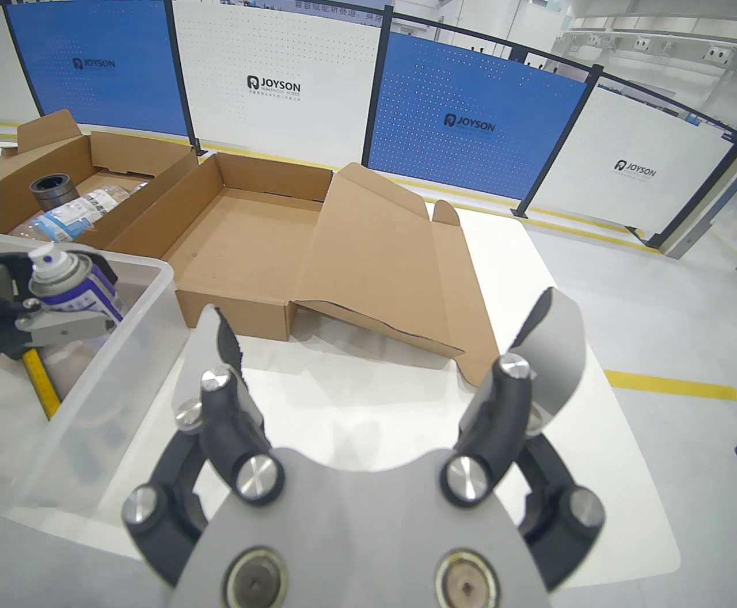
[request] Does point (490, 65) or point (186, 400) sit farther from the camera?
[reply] Point (490, 65), it's more distant.
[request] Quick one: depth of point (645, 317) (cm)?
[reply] 174 cm from the camera.
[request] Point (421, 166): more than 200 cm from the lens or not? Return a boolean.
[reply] True
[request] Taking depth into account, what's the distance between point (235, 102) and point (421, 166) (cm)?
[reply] Somewhere around 161 cm.
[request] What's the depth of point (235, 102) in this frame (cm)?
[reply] Somewhere near 213 cm.
